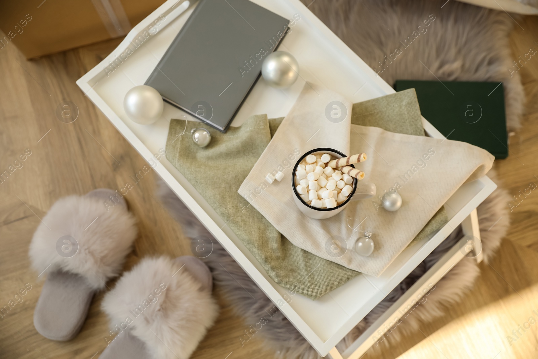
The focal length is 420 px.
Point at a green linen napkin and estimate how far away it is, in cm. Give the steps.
Pixel: (248, 221)
Endpoints: (198, 191), (442, 208)
Span in pixels = √((442 - 198)² + (208 - 191)²) = 245 px
True span ≈ 31.2 cm
Distance = focal length × true span / span in pixels = 420 × 31.2 / 245 = 53.5 cm
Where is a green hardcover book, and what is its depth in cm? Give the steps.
Pixel: (464, 111)
Endpoints: (398, 79), (506, 133)
Span in pixels = √((506 - 398)² + (133 - 79)²) = 121 px
True span ≈ 22.2 cm
Distance = focal length × true span / span in pixels = 420 × 22.2 / 121 = 77.1 cm
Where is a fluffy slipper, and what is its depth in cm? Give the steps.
Pixel: (78, 258)
Endpoints: (46, 337), (105, 190)
Span in pixels = √((105 - 46)² + (337 - 190)²) = 158 px
True span ≈ 26.8 cm
Distance = focal length × true span / span in pixels = 420 × 26.8 / 158 = 71.2 cm
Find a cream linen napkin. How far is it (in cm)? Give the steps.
Pixel: (382, 169)
Endpoints: (246, 177), (481, 175)
Span in pixels = √((481 - 246)² + (177 - 175)²) = 235 px
True span ≈ 29.4 cm
Distance = focal length × true span / span in pixels = 420 × 29.4 / 235 = 52.5 cm
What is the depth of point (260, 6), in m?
0.588
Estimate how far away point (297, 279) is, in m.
0.512
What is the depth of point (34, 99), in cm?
81.5
